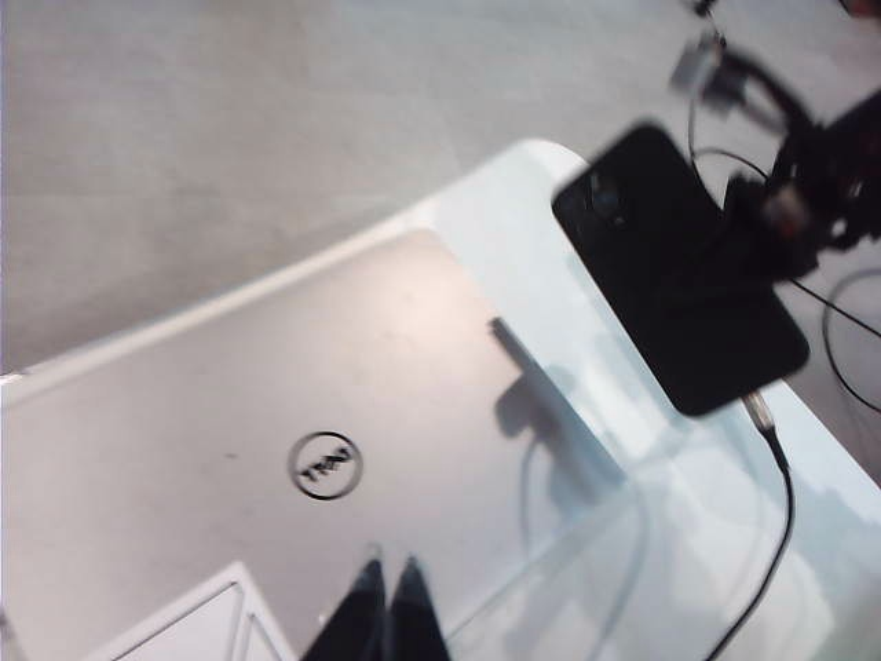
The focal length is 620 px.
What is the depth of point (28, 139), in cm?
121.0
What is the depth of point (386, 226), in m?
0.477
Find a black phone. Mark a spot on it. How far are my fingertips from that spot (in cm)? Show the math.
Where the fingertips would meet: pixel (391, 583), depth ≈ 9.5 cm
Black phone: pixel (638, 214), depth ≈ 35.8 cm
Ahead = object depth - fingertip depth = 35.8 - 9.5 = 26.3 cm
Right of the fingertips ≈ 11.5 cm
Down from the fingertips ≈ -10.6 cm
Total distance = √(ahead² + right² + down²) = √(26.3² + 11.5² + (-10.6)²) = 30.6 cm
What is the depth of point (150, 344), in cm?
36.7
